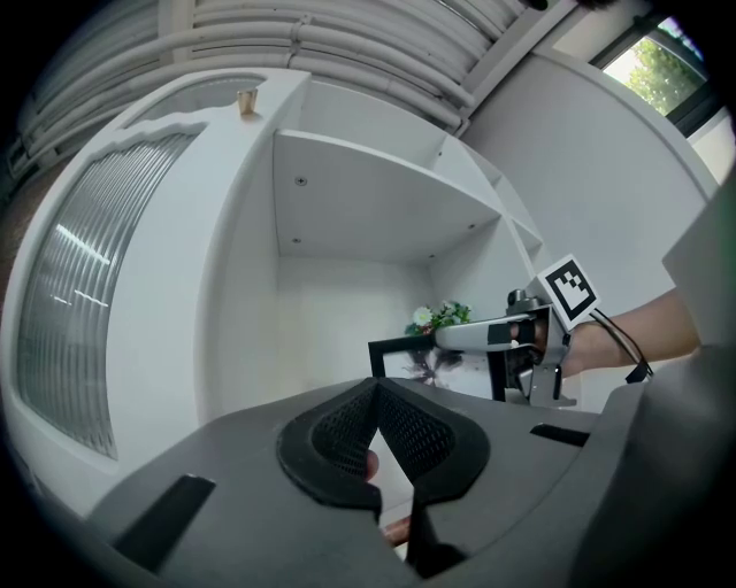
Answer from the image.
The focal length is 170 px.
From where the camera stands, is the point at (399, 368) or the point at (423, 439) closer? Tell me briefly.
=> Should be the point at (423, 439).
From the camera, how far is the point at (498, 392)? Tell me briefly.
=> Close to 15.9 centimeters.
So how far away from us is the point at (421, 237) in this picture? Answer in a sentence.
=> The depth is 33.3 centimeters.
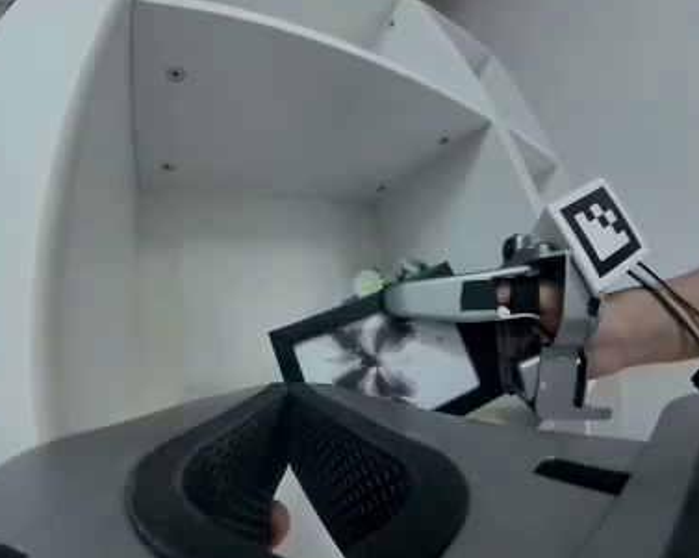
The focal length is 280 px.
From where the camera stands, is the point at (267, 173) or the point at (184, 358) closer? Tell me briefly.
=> Should be the point at (184, 358).
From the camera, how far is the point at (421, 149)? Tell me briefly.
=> Close to 34.6 centimeters.
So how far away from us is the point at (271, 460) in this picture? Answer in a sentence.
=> The depth is 9.8 centimeters.
